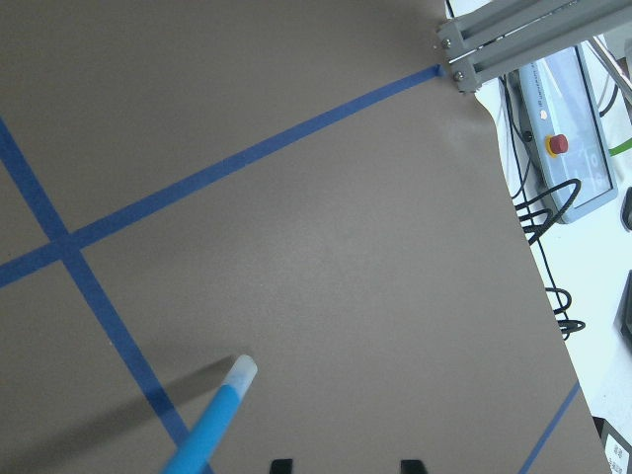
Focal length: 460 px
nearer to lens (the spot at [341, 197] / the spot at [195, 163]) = spot at [195, 163]
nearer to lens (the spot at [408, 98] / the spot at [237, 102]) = spot at [237, 102]
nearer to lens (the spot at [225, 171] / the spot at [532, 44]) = spot at [225, 171]
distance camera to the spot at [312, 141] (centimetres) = 34.6
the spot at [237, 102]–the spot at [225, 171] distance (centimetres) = 5.0
